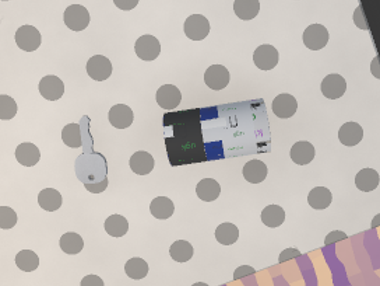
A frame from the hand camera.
**Question:** Tell me the distance from the viewpoint to the battery located at (x=217, y=132).
A) 168 millimetres
B) 256 millimetres
**Answer:** B

**Question:** What's the distance from my viewpoint to the key located at (x=90, y=157)?
A) 177 millimetres
B) 294 millimetres
**Answer:** B

**Question:** Depth of the spot at pixel (x=213, y=217) from the viewer?
A) 558 millimetres
B) 303 millimetres
C) 164 millimetres
D) 89 millimetres
**Answer:** B

**Question:** Distance of the spot at pixel (x=171, y=40) from the lens?
A) 151 millimetres
B) 278 millimetres
**Answer:** B

